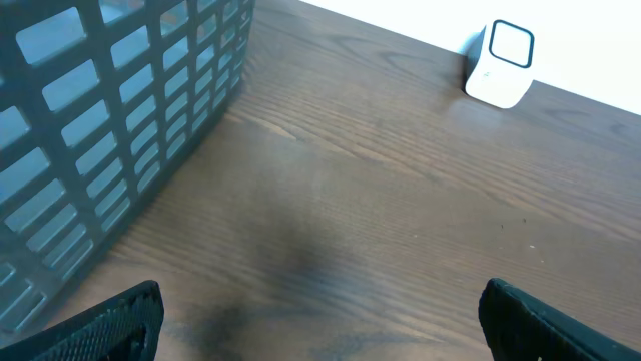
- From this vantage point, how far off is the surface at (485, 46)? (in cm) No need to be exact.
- It's about 48 centimeters away.
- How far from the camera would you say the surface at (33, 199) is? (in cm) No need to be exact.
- Estimated at 15 centimeters.
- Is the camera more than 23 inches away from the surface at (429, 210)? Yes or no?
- no
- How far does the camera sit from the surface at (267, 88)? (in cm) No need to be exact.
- Somewhere near 41 centimeters.
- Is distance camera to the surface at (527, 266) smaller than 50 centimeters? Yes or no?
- yes
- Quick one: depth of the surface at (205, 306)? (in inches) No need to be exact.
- Approximately 10 inches.
